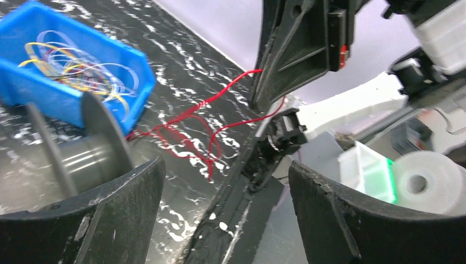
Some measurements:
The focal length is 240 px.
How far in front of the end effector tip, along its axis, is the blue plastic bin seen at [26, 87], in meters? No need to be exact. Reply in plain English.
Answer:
The fingertips would draw level with the blue plastic bin seen at [26, 87] after a forward move of 0.21 meters.
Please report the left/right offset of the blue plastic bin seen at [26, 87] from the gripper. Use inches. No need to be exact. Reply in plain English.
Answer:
Laterally, the blue plastic bin seen at [26, 87] lies away from the gripper tips by 12 inches to the left.
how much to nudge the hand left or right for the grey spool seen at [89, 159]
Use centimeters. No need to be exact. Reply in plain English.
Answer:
To line the gripper up with the grey spool seen at [89, 159], it needs to move 17 centimeters to the left.
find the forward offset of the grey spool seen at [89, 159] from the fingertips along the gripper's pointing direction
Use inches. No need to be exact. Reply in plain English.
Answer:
Along the gripper's pointing direction, the grey spool seen at [89, 159] lies ahead of the fingertips by 3 inches.
